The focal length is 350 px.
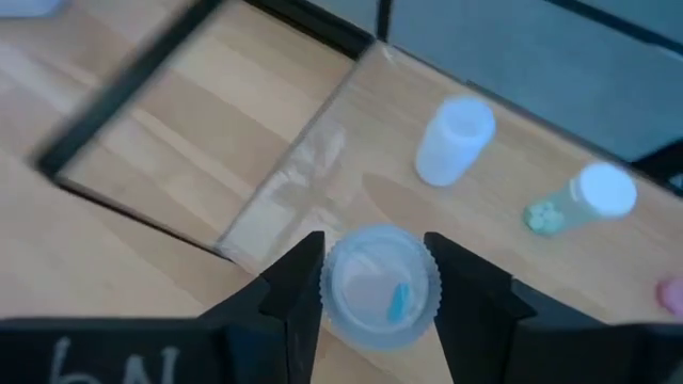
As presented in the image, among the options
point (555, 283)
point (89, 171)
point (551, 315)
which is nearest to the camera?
point (551, 315)

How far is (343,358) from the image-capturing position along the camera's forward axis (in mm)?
241

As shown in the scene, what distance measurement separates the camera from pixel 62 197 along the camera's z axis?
0.934ft

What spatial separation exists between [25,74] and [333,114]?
0.306 metres

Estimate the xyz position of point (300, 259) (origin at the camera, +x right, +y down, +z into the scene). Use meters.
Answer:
(-0.010, 0.017, 0.085)

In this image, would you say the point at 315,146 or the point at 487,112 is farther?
the point at 315,146

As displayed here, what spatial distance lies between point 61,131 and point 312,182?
15.0 cm

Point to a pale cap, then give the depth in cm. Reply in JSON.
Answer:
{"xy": [381, 287], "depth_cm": 8.8}

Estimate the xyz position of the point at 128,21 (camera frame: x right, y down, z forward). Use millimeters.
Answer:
(-210, -169, 342)

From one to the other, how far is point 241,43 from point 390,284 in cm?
31.0

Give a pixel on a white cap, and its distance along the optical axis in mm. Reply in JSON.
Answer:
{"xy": [607, 190], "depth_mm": 166}

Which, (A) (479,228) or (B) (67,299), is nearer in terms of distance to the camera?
(A) (479,228)

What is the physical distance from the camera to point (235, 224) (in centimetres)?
22.8

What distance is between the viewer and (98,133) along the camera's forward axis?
0.101m

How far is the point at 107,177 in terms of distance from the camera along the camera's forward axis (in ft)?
0.950

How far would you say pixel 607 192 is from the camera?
0.166 m

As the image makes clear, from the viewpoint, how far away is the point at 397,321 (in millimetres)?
86

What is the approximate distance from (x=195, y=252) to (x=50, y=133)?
0.178 meters

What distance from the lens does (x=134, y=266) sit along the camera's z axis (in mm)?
266
